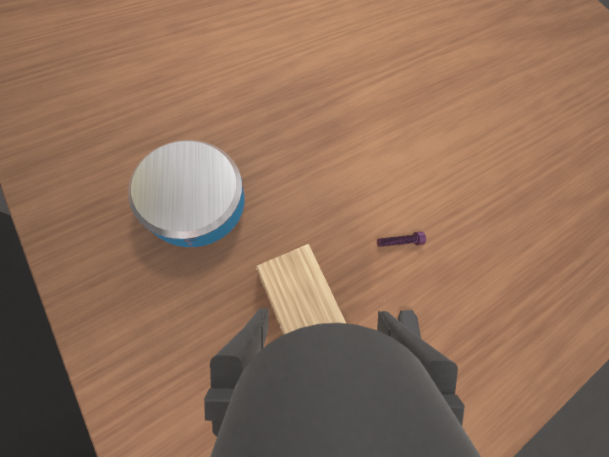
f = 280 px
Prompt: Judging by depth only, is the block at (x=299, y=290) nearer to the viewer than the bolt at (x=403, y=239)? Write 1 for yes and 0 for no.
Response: 1

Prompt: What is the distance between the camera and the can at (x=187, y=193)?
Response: About 8.4 inches

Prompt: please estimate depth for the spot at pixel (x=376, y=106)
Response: About 12.1 inches

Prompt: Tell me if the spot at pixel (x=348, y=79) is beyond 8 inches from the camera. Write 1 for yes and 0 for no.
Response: 1

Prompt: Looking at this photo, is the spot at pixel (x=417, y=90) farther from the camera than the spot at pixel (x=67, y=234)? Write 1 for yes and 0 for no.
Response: 1

